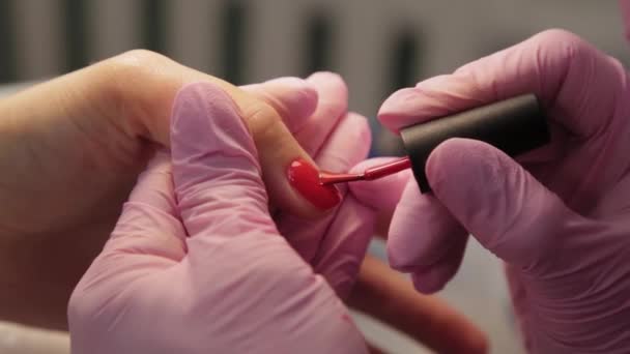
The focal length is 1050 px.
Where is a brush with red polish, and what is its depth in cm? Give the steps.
Position in the image: (473, 123)
Opposite edges: (319, 181), (543, 113)
Size in the image = √((543 - 319)² + (181 - 113)²) = 234 px
Real size ≈ 6.2 cm
Distance = focal length × real size / size in the image = 1050 × 6.2 / 234 = 27.8 cm
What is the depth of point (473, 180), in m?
0.266
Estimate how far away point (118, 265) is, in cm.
26.1
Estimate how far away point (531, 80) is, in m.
0.285
